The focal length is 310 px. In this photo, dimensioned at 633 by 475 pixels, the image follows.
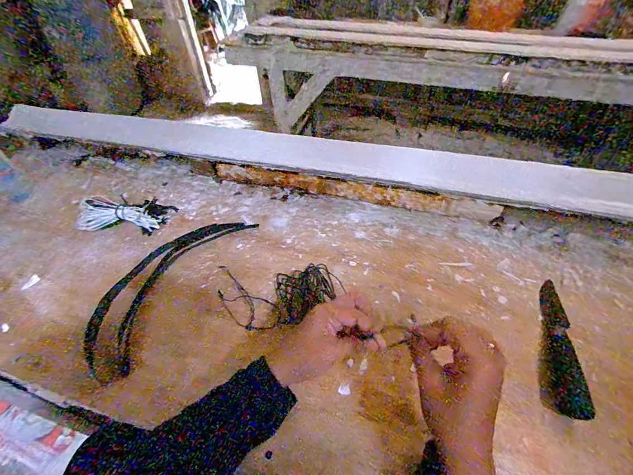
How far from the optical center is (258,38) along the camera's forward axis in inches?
56.47

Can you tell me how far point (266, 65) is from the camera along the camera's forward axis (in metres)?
1.517

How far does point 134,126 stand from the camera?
0.786 metres

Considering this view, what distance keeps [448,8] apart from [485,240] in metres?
1.791

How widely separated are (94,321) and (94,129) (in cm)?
52.2

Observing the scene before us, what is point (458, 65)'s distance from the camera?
130.0cm

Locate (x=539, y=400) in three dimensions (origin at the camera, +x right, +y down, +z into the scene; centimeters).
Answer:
(26.6, 19.4, 37.0)

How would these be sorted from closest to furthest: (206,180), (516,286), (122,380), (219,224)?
1. (122,380)
2. (516,286)
3. (219,224)
4. (206,180)

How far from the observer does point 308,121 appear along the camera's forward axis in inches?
62.70

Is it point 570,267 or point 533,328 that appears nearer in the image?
point 533,328

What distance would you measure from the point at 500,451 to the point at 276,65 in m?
1.631

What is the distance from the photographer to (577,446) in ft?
1.101

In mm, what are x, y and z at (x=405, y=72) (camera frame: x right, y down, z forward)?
(427, -794, 1495)

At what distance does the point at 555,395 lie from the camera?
367 millimetres

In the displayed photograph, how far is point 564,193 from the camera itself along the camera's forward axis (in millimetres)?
615

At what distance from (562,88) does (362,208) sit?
3.703 ft

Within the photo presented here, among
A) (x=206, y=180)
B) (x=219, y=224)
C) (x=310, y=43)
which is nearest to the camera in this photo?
(x=219, y=224)

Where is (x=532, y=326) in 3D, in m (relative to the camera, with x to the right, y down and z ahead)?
(0.292, 0.121, 0.421)

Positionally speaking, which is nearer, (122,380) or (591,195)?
(122,380)

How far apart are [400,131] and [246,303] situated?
148.3 centimetres

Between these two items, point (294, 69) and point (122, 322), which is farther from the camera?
point (294, 69)

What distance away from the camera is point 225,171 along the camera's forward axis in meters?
0.649

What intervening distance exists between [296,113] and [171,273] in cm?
130.2
